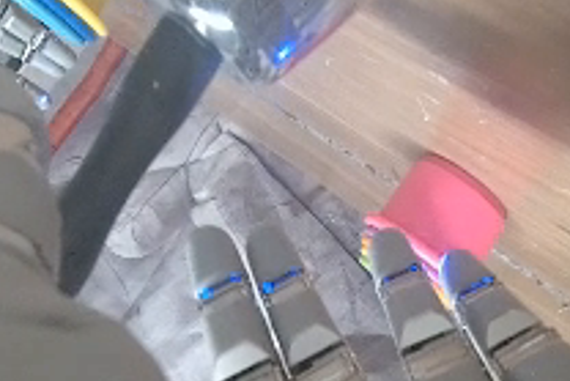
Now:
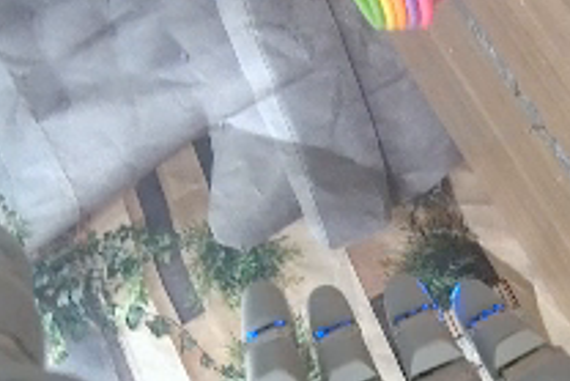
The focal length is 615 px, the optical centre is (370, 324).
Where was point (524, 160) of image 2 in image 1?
[552, 310]
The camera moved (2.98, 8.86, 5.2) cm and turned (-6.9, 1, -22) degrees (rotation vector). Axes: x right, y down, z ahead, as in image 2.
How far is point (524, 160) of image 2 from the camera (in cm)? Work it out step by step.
Match in image 1: (552, 310)
Lens distortion: small, but non-square pixels can throw off triangulation
Depth by eye ~ 41.6 cm
